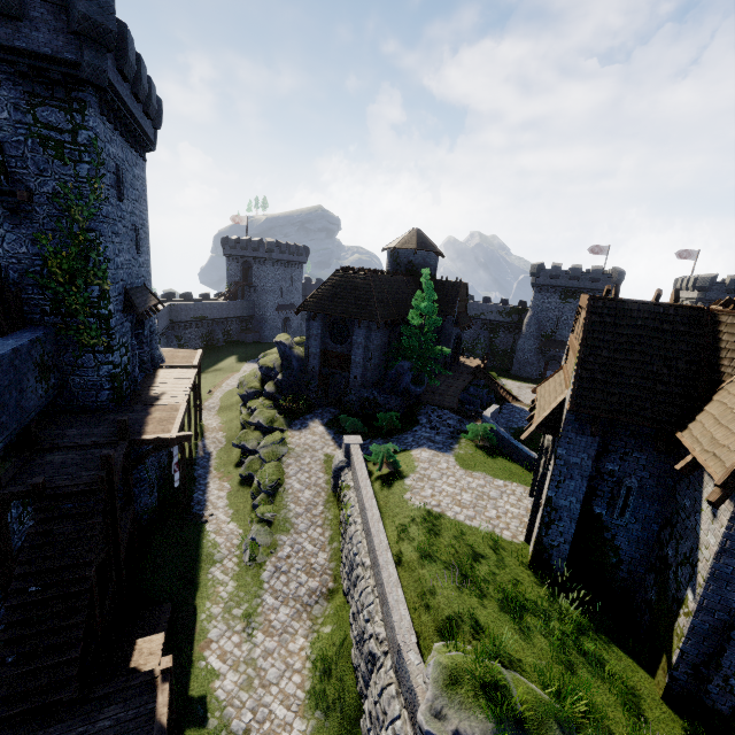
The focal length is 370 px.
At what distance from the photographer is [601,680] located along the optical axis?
9.08m

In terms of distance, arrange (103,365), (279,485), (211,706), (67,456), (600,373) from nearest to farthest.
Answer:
(600,373) → (211,706) → (67,456) → (103,365) → (279,485)

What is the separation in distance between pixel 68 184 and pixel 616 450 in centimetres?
2261

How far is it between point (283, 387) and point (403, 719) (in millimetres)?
22768

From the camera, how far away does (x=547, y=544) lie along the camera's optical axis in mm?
12008

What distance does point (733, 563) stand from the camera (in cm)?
761

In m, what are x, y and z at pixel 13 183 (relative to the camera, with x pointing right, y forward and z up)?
(-14.18, 14.71, 7.38)

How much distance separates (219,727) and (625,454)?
48.0 ft

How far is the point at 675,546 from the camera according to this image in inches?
375

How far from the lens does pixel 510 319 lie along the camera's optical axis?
6000 cm

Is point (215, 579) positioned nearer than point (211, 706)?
No

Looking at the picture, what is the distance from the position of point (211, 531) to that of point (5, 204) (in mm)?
16671

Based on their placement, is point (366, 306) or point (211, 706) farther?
point (366, 306)

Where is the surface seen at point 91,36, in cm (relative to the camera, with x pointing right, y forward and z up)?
(-1047, 1393, 1256)

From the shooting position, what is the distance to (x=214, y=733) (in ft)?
36.0

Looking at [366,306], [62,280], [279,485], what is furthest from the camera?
[366,306]

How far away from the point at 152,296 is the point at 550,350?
52.8 meters

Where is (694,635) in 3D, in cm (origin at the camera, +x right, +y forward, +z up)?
(727, 817, -596)

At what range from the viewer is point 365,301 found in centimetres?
2691

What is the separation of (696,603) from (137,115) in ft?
96.3

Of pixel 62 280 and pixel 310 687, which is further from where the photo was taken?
pixel 62 280

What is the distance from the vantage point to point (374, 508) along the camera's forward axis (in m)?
15.0

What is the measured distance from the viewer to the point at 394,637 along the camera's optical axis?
1002 cm
